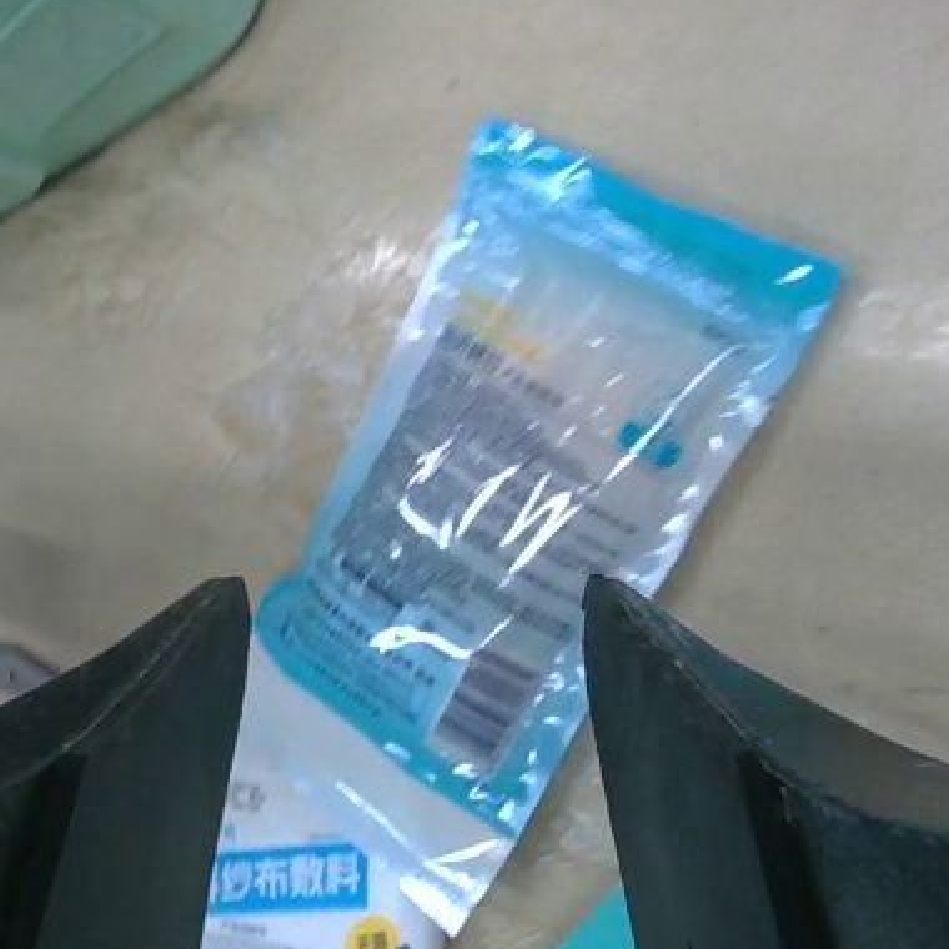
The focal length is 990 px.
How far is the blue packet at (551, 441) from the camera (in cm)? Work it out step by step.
True size ≈ 17.1 cm
Opposite edges: (365, 845), (662, 201)
Apparent size = sqrt((662 - 365)^2 + (845 - 201)^2) = 709 px
Distance = focal length * true size / apparent size = 990 * 17.1 / 709 = 23.9 cm
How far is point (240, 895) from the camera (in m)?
0.263
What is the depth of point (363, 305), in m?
0.261
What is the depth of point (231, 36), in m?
0.272
